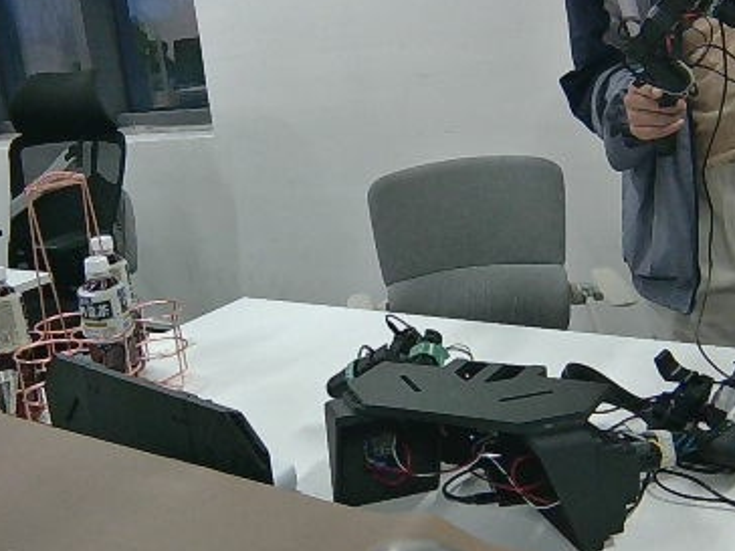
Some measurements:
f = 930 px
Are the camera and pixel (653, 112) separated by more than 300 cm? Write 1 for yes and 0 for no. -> 0
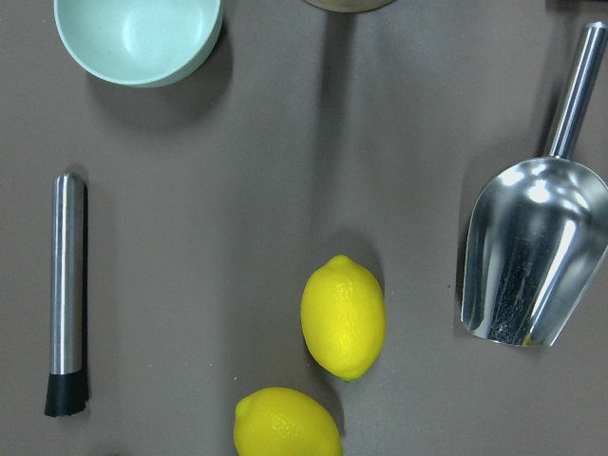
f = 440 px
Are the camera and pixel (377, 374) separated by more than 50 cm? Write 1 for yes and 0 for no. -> 0
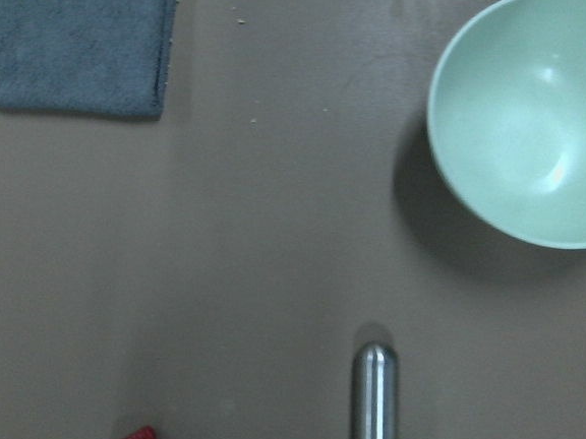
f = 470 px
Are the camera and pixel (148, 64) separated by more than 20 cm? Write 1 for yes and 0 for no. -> 1
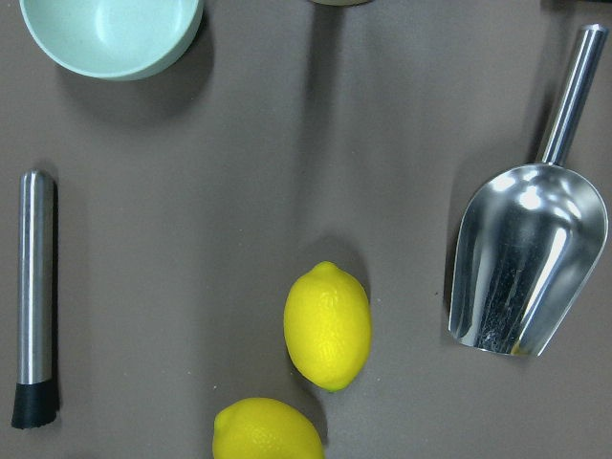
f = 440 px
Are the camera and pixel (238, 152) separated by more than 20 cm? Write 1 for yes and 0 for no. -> 1
